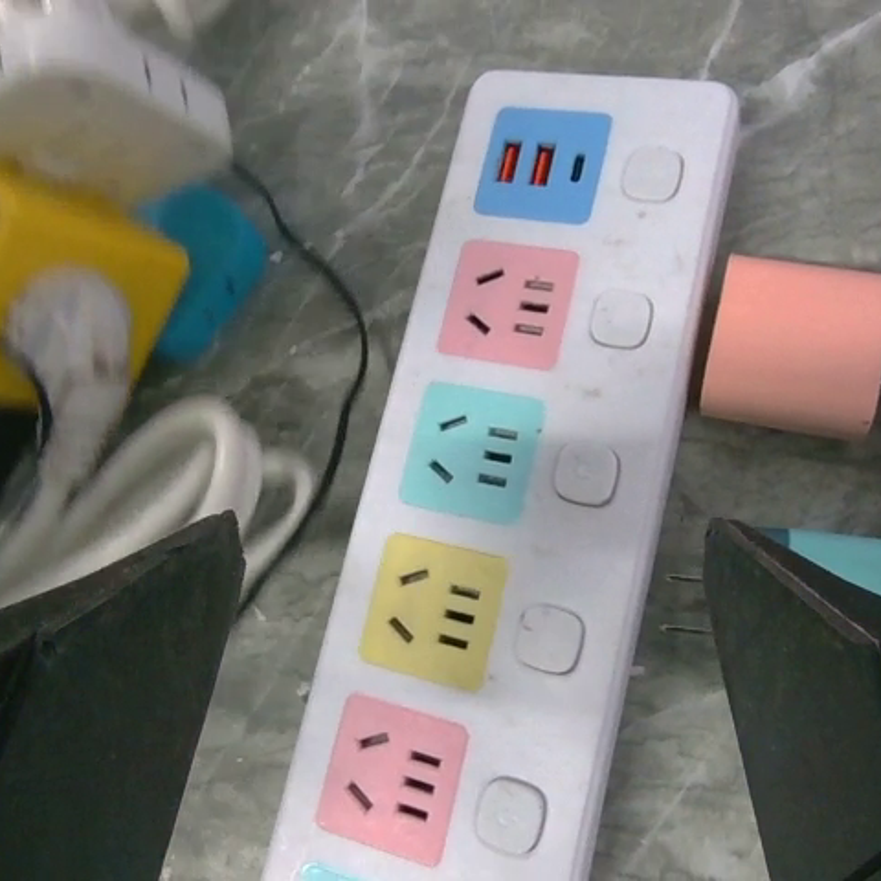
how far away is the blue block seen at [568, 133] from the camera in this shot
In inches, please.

8.8 in

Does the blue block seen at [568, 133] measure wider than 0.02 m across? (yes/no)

yes

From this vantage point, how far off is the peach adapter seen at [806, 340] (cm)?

19.5 cm

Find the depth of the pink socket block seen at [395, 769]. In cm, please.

19.6 cm

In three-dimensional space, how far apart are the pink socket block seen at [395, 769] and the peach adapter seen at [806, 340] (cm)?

14.6 cm

